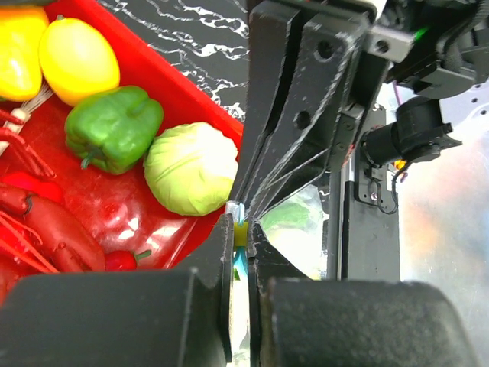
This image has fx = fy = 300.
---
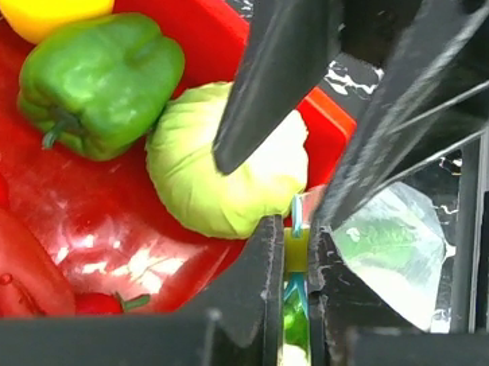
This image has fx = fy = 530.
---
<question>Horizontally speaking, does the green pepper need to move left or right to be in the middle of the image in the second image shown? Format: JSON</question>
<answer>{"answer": "right"}</answer>
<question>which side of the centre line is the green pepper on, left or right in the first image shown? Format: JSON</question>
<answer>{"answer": "left"}</answer>
